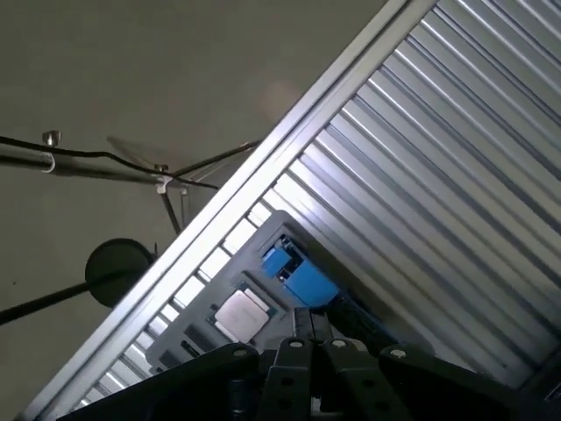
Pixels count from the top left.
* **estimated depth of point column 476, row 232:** 0.35 metres.
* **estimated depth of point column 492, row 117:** 0.35 metres.
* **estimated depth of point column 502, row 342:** 0.35 metres.
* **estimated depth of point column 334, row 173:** 0.35 metres.
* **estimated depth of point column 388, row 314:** 0.35 metres.
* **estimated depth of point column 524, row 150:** 0.35 metres.
